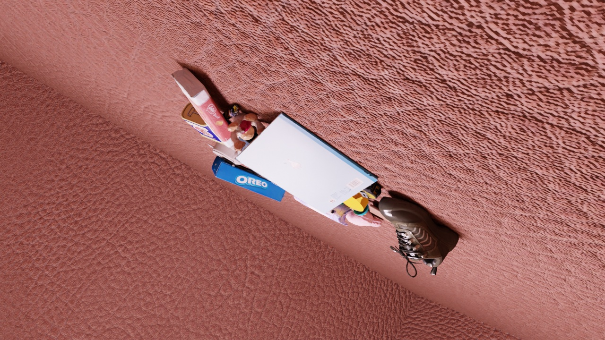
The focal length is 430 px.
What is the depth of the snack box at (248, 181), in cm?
149.8
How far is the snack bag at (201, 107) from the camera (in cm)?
94.0
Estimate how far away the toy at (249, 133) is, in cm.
95.7
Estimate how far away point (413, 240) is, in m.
0.939
